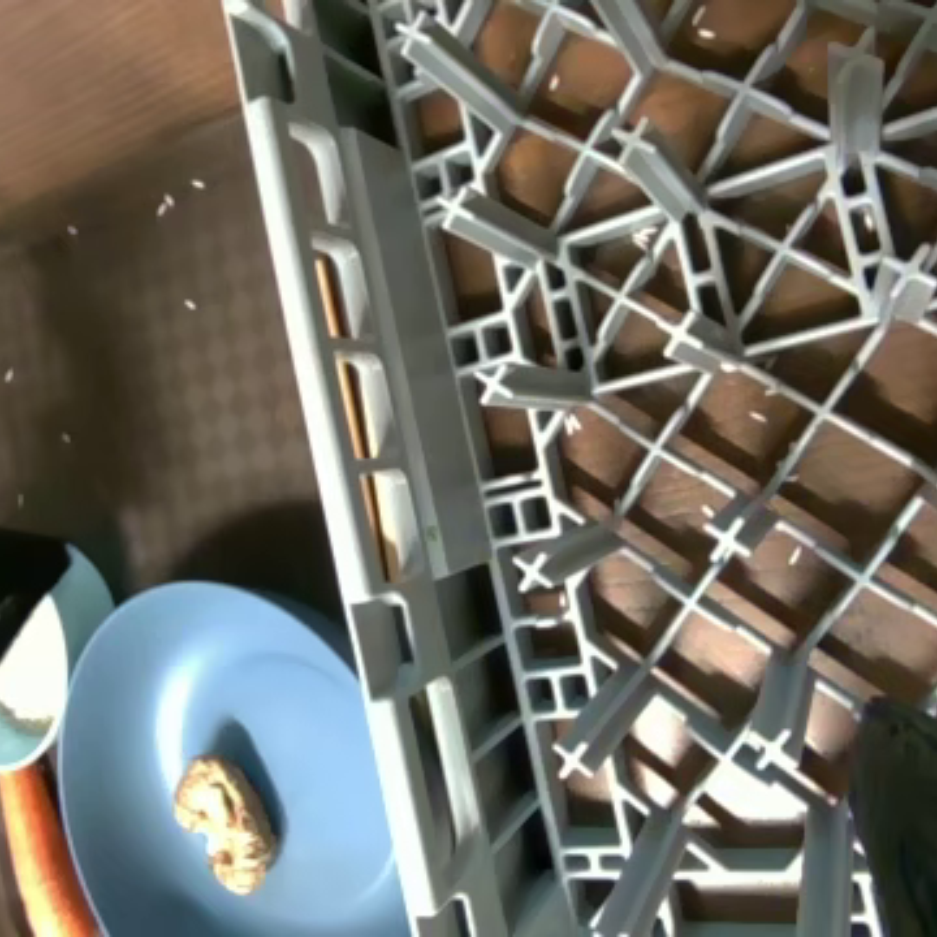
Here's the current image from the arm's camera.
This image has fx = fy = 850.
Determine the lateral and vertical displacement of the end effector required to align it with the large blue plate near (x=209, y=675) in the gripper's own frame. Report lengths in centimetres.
left 10.2 cm; down 18.2 cm
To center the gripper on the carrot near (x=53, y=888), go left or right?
left
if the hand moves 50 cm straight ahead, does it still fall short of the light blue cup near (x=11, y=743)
nope
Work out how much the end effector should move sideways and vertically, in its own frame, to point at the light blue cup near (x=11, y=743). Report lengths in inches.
left 8.5 in; down 9.5 in
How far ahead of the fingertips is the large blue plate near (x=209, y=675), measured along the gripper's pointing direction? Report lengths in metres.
roughly 0.245 m
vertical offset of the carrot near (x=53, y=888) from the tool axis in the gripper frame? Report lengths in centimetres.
down 31.2 cm
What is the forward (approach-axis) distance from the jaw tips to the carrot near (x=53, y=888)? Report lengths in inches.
roughly 9.1 in
